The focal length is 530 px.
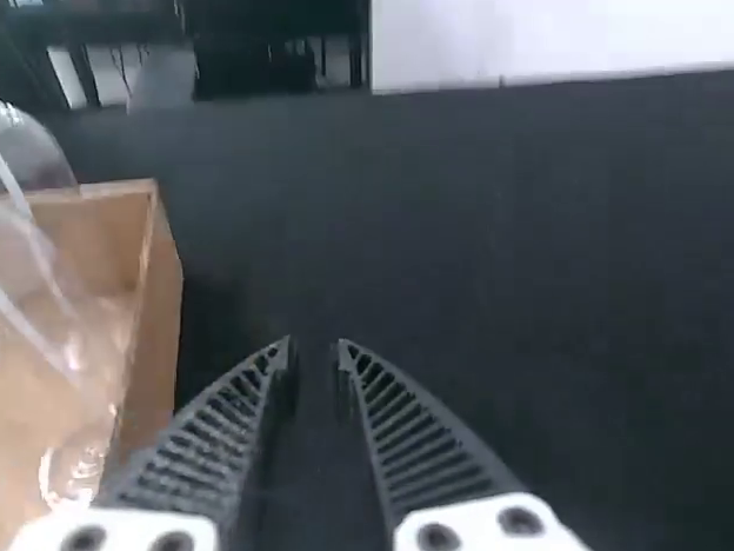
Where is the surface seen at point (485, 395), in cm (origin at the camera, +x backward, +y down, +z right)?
(-22.3, 5.0, 4.9)

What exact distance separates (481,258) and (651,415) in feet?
0.347

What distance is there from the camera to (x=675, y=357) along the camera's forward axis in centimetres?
23.1

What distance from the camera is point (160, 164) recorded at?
362 mm

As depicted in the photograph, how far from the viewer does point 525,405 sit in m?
0.218

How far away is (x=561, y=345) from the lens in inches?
9.38

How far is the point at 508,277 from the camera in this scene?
0.269m

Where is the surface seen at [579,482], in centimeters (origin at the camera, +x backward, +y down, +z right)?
(-19.6, 7.5, 7.7)

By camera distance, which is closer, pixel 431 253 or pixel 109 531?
pixel 109 531

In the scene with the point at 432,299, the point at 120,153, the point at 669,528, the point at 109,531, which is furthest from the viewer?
the point at 120,153

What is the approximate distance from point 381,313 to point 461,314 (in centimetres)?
3.8

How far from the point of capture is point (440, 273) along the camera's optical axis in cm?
27.3

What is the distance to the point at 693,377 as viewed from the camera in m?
0.224

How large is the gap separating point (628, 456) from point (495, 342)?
68 mm

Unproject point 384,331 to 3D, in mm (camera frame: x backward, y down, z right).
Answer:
(-247, 26, 8)

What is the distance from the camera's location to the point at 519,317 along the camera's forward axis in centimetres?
25.1

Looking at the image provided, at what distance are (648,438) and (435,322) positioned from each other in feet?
0.314

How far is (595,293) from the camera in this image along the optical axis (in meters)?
0.258

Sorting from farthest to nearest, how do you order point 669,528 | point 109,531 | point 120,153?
point 120,153
point 669,528
point 109,531

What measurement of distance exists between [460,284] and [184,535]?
0.208 meters

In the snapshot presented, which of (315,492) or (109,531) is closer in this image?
(109,531)

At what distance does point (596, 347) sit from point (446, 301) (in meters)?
0.069

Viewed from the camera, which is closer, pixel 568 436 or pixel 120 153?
pixel 568 436
